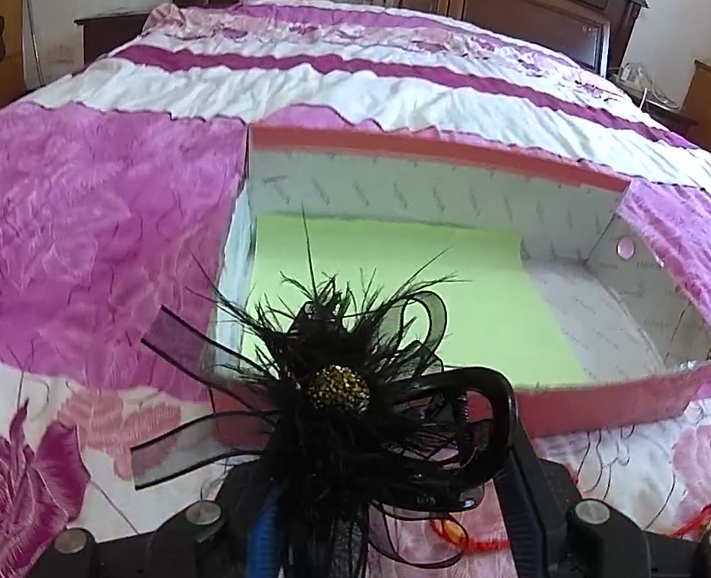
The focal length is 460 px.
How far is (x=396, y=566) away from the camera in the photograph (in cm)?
15.6

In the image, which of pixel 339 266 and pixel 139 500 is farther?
pixel 339 266

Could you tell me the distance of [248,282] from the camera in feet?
0.920

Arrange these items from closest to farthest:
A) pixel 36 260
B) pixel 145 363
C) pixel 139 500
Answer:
pixel 139 500
pixel 145 363
pixel 36 260

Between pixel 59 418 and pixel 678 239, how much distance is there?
0.544 m

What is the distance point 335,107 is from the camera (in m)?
0.540

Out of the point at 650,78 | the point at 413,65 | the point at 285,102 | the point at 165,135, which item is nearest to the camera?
the point at 165,135

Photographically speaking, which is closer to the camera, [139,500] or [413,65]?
[139,500]

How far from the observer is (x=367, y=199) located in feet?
0.992

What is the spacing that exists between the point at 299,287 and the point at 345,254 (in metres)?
0.044

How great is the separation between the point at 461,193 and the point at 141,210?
0.225 metres

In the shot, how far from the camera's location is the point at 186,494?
0.540ft

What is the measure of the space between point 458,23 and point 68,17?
1.783m

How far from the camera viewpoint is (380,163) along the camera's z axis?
283 millimetres

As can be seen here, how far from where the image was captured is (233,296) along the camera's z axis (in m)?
0.237

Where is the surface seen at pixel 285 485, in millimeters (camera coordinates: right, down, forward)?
(-16, 42, 93)

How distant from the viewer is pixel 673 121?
1586 mm

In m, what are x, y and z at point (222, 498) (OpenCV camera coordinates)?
(-0.027, 0.040, 0.081)

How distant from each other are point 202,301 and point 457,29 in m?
1.454

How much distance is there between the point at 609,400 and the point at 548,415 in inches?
1.34

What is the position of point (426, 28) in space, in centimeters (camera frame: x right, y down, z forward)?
(20.6, -81.5, 126.9)

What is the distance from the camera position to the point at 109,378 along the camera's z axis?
0.206 metres

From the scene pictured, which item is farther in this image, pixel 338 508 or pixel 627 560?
pixel 338 508
